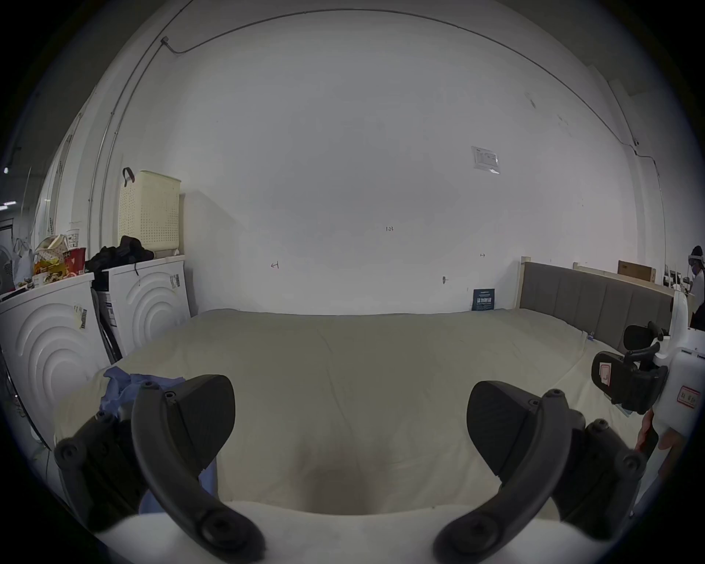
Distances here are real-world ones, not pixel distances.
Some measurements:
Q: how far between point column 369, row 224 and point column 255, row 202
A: 663 mm.
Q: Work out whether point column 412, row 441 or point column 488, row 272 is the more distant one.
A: Point column 488, row 272.
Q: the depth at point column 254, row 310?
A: 1161 mm.
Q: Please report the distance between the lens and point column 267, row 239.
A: 1093 mm.
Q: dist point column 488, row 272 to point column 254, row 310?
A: 1471 mm.
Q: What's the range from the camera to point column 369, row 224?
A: 1088 mm.
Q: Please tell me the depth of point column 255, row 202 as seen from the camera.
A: 1052 mm.
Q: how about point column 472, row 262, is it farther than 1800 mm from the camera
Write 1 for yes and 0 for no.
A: 0
